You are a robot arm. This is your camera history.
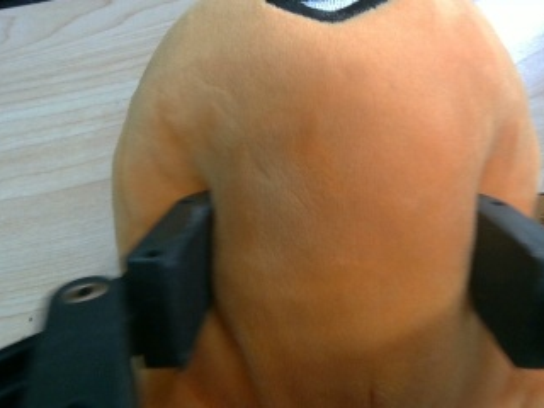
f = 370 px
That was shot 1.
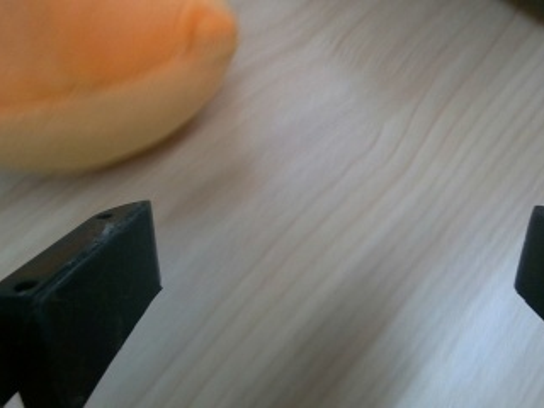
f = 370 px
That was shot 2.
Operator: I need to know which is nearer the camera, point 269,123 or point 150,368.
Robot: Point 150,368.
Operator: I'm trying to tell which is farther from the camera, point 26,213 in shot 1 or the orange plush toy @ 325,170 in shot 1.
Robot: Point 26,213 in shot 1.
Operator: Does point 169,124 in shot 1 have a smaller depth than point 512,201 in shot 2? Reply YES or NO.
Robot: YES.
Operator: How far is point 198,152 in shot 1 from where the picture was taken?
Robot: 90 millimeters.
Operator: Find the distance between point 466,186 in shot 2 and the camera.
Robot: 158 millimeters.
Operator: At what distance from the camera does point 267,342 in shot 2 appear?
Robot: 141 millimeters.
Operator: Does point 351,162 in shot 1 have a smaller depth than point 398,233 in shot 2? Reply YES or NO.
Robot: YES.
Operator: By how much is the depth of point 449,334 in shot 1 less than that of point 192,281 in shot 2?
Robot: 71 millimeters.
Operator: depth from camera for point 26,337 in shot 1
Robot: 151 millimeters.
